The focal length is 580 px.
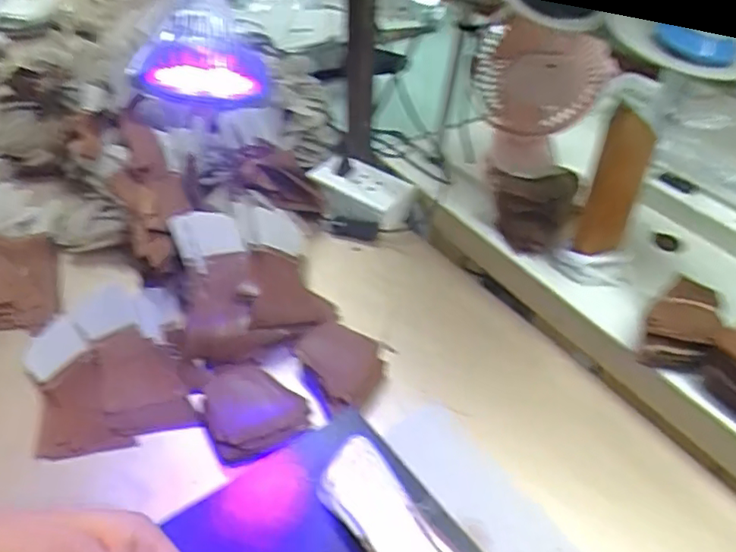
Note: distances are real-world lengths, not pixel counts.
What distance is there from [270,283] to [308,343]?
71 millimetres

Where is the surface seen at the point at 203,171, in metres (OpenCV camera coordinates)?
(-0.204, -0.130, 0.724)

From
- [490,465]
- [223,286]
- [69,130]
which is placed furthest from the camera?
[69,130]

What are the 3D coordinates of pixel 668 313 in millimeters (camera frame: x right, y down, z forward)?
(268, 33, 518)

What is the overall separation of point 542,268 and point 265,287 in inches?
11.18

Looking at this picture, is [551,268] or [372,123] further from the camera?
[372,123]

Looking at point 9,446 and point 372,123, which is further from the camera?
point 372,123

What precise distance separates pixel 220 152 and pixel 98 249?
185 millimetres

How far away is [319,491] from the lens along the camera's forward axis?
1.388 feet

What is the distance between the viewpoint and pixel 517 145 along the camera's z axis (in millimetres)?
727

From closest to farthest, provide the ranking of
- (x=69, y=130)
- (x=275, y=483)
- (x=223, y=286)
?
(x=275, y=483)
(x=223, y=286)
(x=69, y=130)

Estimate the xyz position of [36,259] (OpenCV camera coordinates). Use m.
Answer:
(-0.369, -0.018, 0.647)

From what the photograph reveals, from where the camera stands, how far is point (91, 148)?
2.193 ft

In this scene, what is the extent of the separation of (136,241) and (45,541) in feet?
1.29

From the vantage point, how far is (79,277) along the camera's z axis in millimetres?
639

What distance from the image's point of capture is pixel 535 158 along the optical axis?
73.1 cm

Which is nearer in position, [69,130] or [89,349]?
[89,349]

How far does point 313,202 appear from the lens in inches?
27.12

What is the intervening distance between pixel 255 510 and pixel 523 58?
527 mm

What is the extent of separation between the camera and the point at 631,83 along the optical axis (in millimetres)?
698

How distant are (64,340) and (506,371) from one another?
1.359ft

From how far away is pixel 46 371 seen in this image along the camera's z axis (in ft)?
1.72

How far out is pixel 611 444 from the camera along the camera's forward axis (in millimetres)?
500
